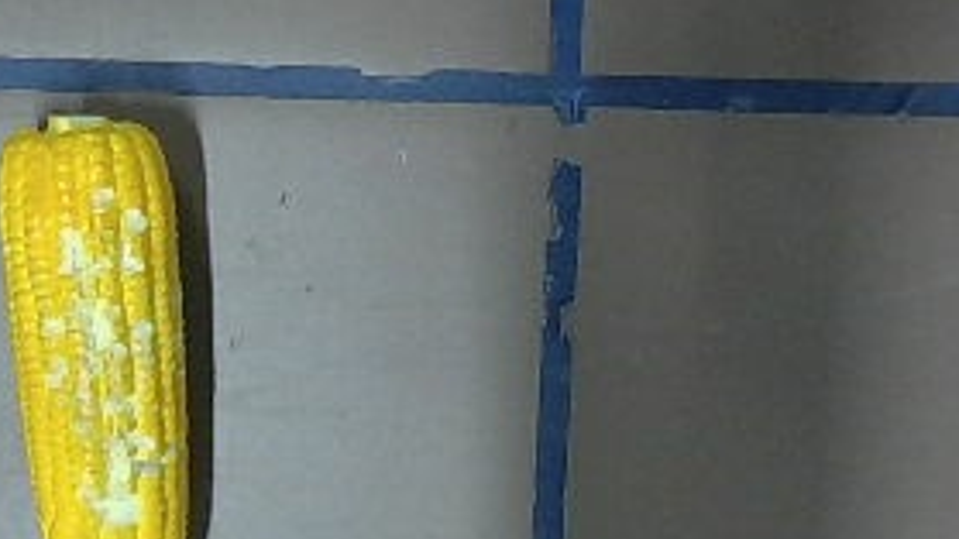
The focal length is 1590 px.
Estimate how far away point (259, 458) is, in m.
0.508
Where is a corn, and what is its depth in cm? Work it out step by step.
Pixel: (108, 399)
Edge pixels: (24, 416), (188, 402)
Size in the image = √((188 − 24)² + (416 − 402)²) = 165 px
Physical size ≈ 4.7 cm
Distance = focal length × physical size ÷ size in the image = 1590 × 4.7 ÷ 165 = 45.3 cm
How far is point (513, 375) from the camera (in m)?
0.501
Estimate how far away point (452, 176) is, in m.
0.489
